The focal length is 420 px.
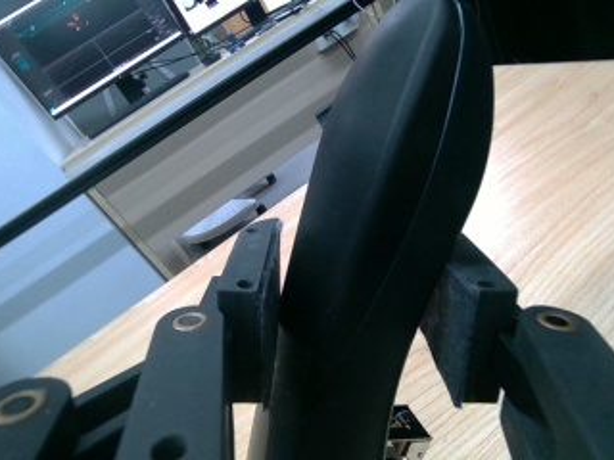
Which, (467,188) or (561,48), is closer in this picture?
(467,188)

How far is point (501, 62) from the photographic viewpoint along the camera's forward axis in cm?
131.1

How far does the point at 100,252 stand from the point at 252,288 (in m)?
1.48

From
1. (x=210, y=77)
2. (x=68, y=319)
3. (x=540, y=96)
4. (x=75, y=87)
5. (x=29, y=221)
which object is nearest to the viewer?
(x=540, y=96)

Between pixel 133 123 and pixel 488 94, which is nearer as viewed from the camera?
pixel 488 94

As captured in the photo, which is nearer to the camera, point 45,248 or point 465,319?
point 465,319

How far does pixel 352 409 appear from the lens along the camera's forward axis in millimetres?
86

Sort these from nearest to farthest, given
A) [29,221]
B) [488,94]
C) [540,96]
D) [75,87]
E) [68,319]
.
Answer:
[488,94], [540,96], [29,221], [68,319], [75,87]

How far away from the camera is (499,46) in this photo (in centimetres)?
128.2

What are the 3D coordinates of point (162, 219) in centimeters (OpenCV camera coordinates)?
(-52.1, -3.8, 149.3)

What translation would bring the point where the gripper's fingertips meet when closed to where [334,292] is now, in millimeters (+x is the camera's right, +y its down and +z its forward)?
(-4, 10, -32)

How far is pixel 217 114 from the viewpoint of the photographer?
1.45 metres

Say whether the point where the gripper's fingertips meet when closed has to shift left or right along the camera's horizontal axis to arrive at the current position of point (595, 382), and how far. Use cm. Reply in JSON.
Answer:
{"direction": "right", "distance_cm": 3.0}

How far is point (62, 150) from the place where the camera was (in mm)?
1426

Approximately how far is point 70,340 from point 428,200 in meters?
1.66

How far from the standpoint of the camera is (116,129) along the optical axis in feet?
4.26

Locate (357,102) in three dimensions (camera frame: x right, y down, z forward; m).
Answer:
(0.010, -0.026, 0.084)

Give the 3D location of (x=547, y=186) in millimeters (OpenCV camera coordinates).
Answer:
(198, -36, 342)

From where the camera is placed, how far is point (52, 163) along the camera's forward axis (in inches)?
49.46

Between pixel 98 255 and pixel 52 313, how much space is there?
252mm

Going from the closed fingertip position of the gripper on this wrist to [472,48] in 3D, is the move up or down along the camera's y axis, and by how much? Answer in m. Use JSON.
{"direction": "up", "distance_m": 0.033}

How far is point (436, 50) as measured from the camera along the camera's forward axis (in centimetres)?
6.9

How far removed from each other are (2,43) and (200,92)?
0.89 metres

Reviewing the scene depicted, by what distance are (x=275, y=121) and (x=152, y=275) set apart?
2.346 feet

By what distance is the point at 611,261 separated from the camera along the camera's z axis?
0.855 ft

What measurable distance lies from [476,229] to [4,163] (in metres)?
1.35

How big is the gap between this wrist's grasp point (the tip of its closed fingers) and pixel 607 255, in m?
0.24
